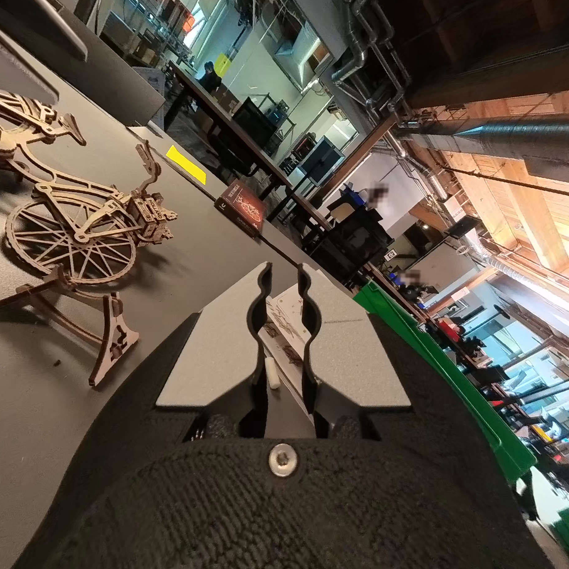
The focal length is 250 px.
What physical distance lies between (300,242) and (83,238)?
4.47 meters

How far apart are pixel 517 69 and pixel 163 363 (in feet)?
13.36

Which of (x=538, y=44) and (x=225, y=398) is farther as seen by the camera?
(x=538, y=44)

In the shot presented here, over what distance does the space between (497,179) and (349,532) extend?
528.6 centimetres

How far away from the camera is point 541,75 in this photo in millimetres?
2306

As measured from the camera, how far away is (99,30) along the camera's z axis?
12.414 feet

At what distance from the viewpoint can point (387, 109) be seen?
4.71 meters

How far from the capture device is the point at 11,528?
0.08 m

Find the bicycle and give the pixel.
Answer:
[75, 228]

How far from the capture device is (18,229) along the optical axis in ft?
0.50

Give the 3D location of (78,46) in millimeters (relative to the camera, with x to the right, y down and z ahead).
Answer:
(-96, -110, 118)

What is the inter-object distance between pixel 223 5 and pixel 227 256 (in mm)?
7312

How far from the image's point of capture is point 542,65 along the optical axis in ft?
7.58

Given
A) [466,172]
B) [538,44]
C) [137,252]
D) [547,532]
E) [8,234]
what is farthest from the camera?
[466,172]

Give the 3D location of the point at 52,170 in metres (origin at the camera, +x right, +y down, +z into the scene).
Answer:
(-0.159, -0.078, 0.173)

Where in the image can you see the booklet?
(289, 318)

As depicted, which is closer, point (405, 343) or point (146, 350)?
point (405, 343)

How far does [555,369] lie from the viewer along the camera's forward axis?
474.9 cm

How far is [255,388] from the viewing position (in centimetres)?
7.1
